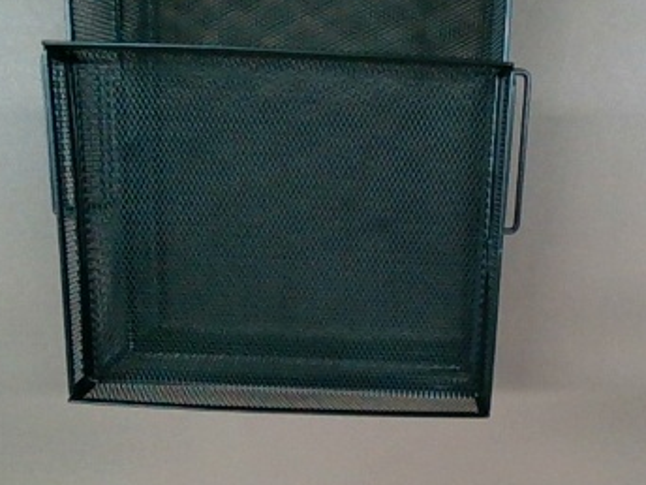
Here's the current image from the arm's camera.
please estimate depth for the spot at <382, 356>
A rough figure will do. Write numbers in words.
fifty-five centimetres
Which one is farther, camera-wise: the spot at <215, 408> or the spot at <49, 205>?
the spot at <49, 205>
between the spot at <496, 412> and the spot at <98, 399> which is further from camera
the spot at <496, 412>
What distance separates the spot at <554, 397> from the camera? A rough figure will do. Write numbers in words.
fifty-five centimetres
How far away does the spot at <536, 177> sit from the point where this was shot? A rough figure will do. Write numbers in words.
fifty-three centimetres
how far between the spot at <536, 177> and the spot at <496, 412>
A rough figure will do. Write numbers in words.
nineteen centimetres
